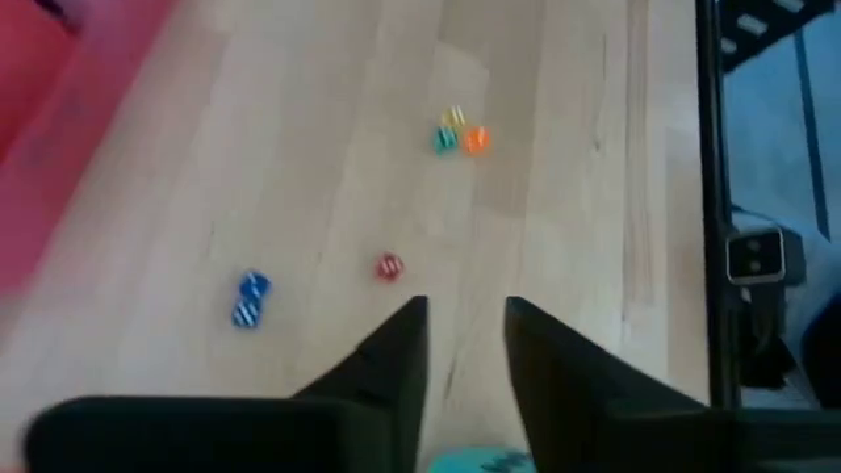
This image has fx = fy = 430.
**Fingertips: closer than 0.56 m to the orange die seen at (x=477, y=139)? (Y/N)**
Y.

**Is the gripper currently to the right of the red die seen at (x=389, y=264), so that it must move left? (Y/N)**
Y.

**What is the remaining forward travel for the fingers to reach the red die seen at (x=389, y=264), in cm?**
16

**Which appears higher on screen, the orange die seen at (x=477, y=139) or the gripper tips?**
The orange die seen at (x=477, y=139).

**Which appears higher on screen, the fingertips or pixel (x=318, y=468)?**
The fingertips.

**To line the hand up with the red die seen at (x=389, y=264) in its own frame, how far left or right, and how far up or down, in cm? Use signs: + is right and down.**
[-3, 5]

